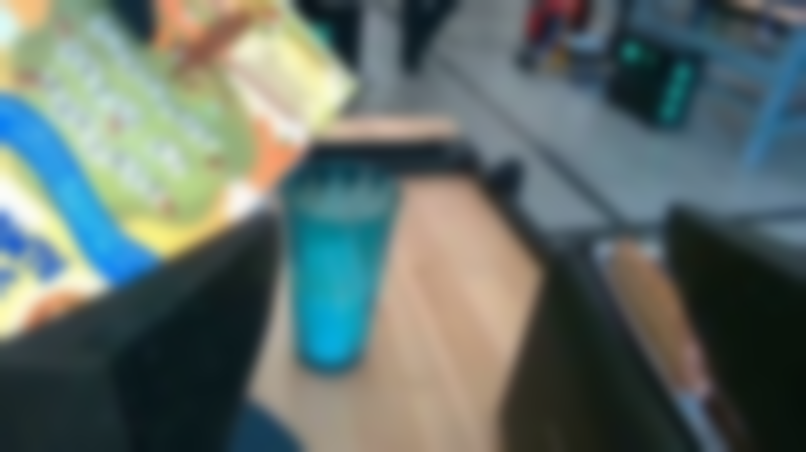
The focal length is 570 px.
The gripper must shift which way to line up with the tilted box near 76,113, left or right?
left
